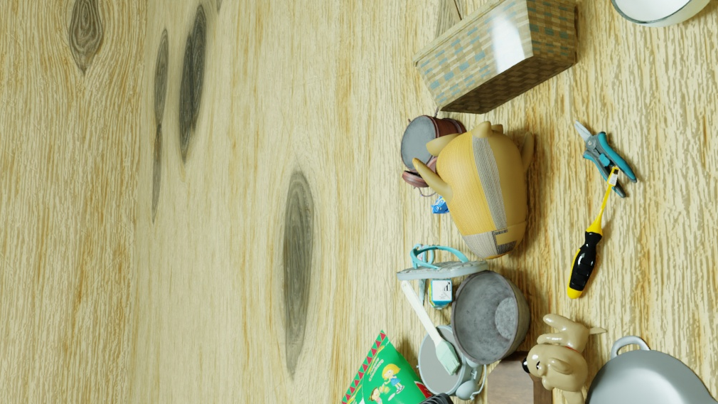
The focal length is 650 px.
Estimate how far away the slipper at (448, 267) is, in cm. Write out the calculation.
Opposite edges: (397, 272), (487, 268)
Actual span parallel to the image plane ≈ 15.0 cm
Span in the image = √((487 − 397)² + (272 − 268)²) = 90 px
Depth = focal length × actual span ÷ span in the image = 650 × 15.0 ÷ 90 = 108.3 cm
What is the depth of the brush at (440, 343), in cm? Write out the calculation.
Opposite edges: (408, 281), (456, 373)
Actual span parallel to the image plane ≈ 17.9 cm
Span in the image = √((456 − 408)² + (373 − 281)²) = 104 px
Depth = focal length × actual span ÷ span in the image = 650 × 17.9 ÷ 104 = 111.9 cm
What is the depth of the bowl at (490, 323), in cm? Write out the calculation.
Opposite edges: (488, 270), (488, 364)
Actual span parallel to the image plane ≈ 14.8 cm
Span in the image = 364 − 270 = 94 px
Depth = focal length × actual span ÷ span in the image = 650 × 14.8 ÷ 94 = 102.3 cm
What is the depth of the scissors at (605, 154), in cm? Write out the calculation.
Opposite edges: (574, 122), (625, 195)
Actual span parallel to the image plane ≈ 12.6 cm
Span in the image = √((625 − 574)² + (195 − 122)²) = 89 px
Depth = focal length × actual span ÷ span in the image = 650 × 12.6 ÷ 89 = 92.0 cm
